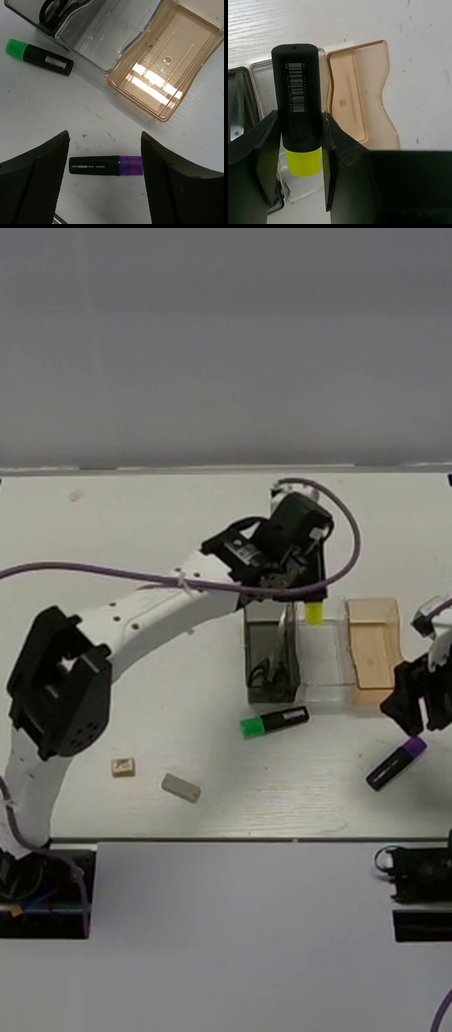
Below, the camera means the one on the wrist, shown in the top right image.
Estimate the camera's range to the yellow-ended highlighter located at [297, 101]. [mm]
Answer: 129 millimetres
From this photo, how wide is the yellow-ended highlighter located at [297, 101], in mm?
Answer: 26 millimetres
